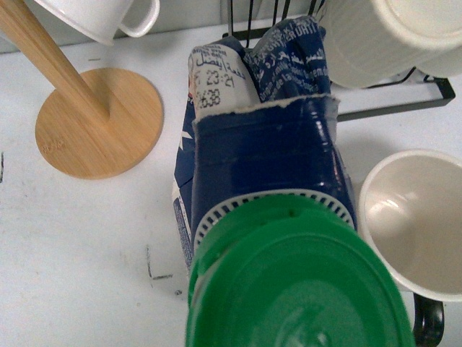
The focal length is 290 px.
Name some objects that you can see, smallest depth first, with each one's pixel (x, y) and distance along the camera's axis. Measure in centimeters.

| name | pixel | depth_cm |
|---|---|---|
| white mug | [366, 43] | 16.5 |
| white mug | [99, 20] | 18.0 |
| white mug | [409, 213] | 24.8 |
| wooden mug stand | [98, 123] | 27.2 |
| black metal rack | [445, 88] | 29.6 |

